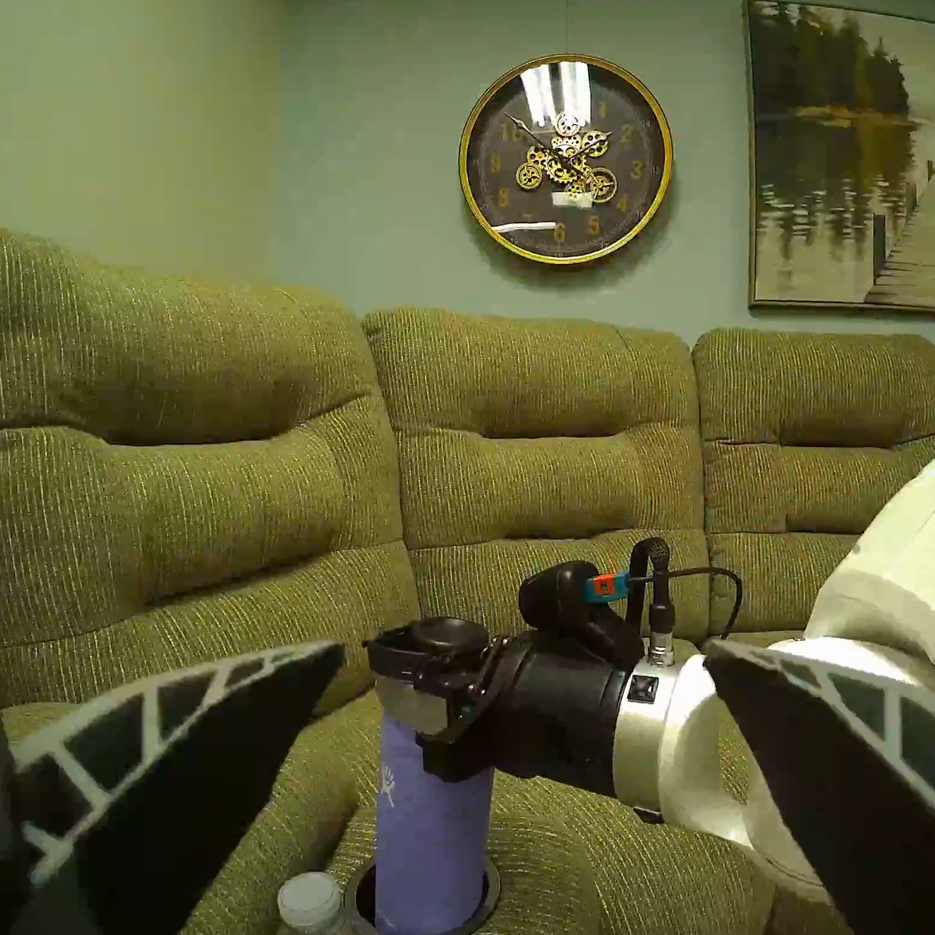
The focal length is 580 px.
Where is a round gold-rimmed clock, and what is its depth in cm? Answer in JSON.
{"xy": [568, 138], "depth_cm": 157.9}
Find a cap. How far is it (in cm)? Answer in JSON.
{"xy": [312, 897], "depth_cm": 23.8}
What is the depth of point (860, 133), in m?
1.486
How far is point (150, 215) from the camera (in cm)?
124.9
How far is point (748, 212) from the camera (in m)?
1.594
